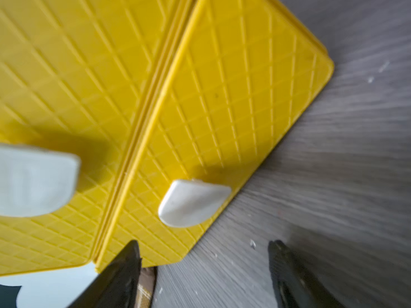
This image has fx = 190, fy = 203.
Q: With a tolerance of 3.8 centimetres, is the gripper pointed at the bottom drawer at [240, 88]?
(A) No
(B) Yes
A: A
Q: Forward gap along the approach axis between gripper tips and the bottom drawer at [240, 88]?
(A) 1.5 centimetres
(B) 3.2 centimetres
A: A
